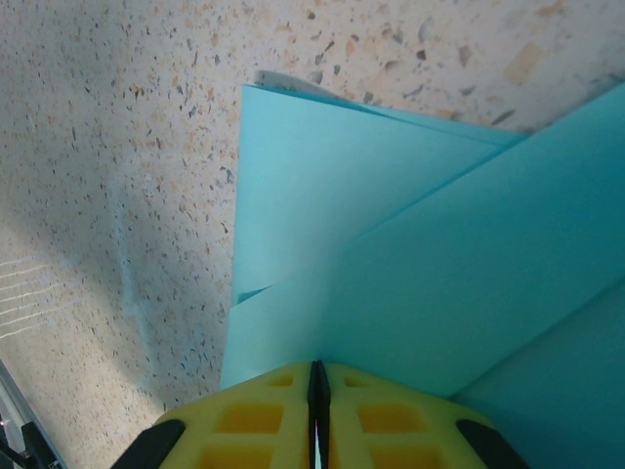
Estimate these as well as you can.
* **pixel (x=239, y=271) to pixel (x=34, y=105) straight line (centimetres):** 16.6
* **pixel (x=129, y=270) to pixel (x=208, y=417) straight line (centimetres):** 11.2
* **depth margin pixel (x=56, y=447) over pixel (x=208, y=417) (centimetres):** 29.4
* **pixel (x=129, y=270) depth from viewpoint (centimetres):** 15.7
* **pixel (x=189, y=373)–pixel (x=509, y=249) distance (centimetres):** 12.3
* **pixel (x=239, y=271) distance from lens (centimetres):** 10.7
* **farther one between pixel (x=189, y=373) and pixel (x=34, y=105):** pixel (x=34, y=105)
* **pixel (x=509, y=249) z-depth (centimetres):** 6.0
